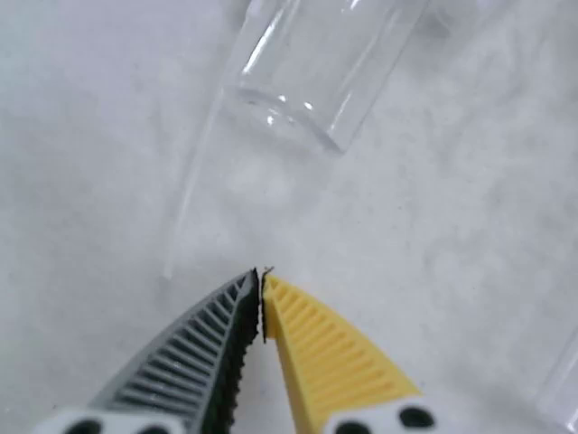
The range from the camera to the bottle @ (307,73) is 15.1 cm.
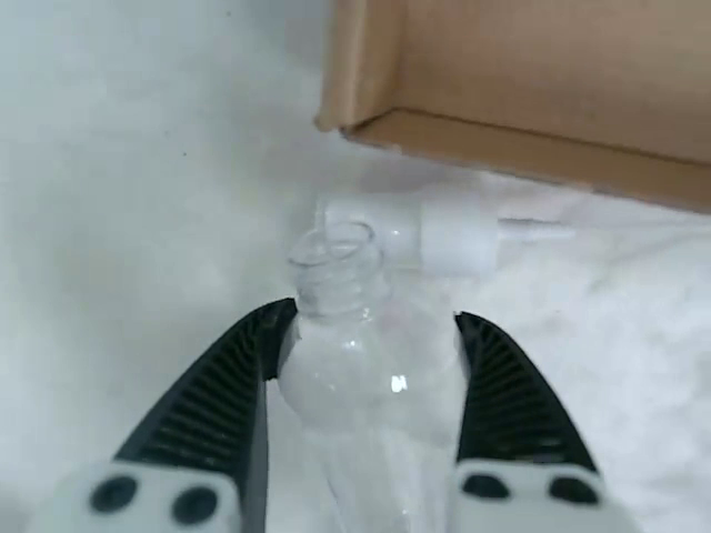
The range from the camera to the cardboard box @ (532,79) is 12.5 cm.
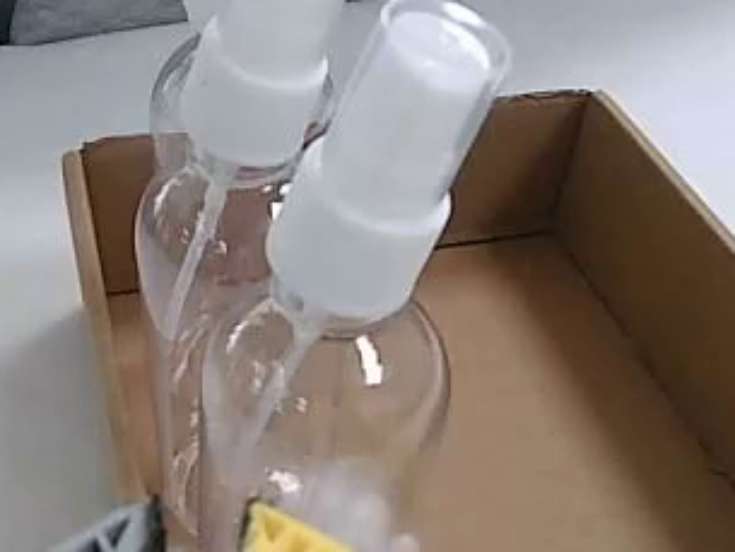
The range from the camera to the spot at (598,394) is 27.9 cm.
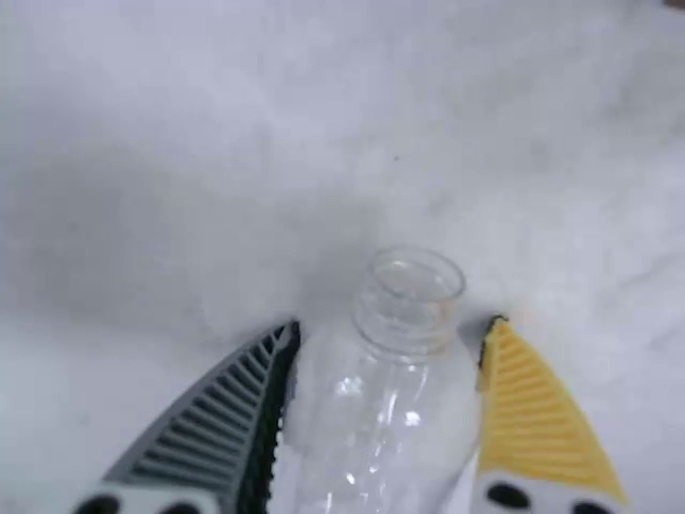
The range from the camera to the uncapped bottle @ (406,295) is 11.1 cm.
